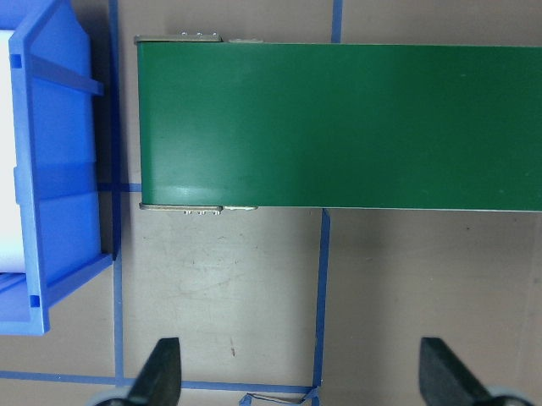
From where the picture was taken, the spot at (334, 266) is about 45.3 cm away.
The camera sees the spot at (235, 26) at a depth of 42.1 cm.
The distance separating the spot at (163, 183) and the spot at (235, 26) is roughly 18.8 cm.
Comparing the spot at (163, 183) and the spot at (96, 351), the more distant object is the spot at (96, 351).
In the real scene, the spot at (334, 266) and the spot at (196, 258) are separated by 16.1 cm, point to point.
